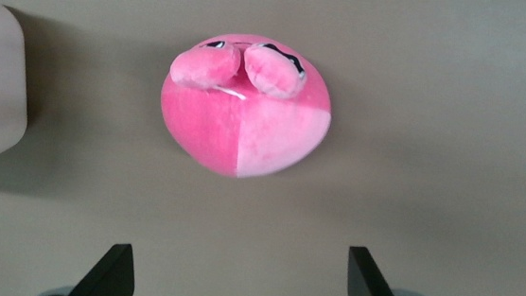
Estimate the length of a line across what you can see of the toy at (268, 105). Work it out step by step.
Physical size ~ 18.1 cm
Edges: (162, 105), (329, 105)
Size in pixels = 329 - 162 = 167 px
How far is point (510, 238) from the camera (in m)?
0.514
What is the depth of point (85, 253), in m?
0.553
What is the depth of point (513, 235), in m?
0.513
